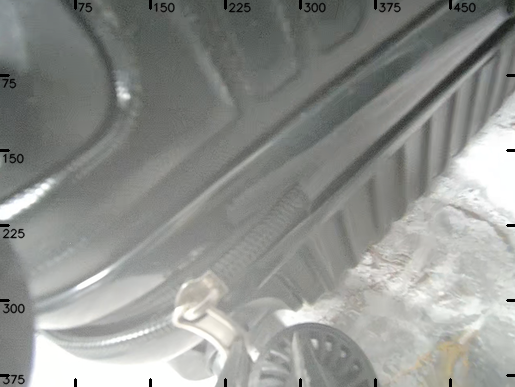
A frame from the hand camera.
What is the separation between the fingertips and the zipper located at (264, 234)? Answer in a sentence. That's about 1.7 inches.
